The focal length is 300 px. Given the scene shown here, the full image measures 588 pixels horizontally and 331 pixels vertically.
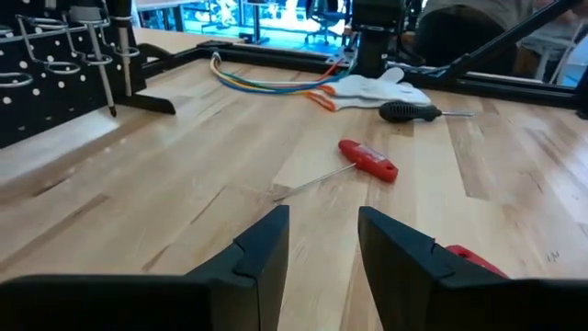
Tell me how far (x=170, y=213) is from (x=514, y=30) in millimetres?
567

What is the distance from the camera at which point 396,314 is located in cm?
7.5

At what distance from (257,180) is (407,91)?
0.321 m

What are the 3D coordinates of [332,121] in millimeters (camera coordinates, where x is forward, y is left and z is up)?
(409, -48, 63)

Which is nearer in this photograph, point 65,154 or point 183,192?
point 183,192

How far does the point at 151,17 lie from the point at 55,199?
4079 mm

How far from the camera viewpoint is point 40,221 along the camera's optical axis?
0.228 m

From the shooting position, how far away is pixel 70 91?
31.4 cm

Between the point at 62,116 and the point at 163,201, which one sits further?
the point at 62,116

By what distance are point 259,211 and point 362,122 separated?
0.224 metres

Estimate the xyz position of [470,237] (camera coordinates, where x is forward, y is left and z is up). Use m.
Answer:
(0.236, -0.139, -0.056)

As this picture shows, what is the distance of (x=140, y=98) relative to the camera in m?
0.406

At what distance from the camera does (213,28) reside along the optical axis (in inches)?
171.05

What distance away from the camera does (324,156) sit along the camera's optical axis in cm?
33.0

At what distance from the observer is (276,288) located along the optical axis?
0.265ft

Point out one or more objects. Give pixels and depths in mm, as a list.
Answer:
- white glove (381,90): 475 mm

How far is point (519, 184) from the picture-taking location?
302mm

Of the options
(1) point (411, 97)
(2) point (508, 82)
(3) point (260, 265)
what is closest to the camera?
(3) point (260, 265)
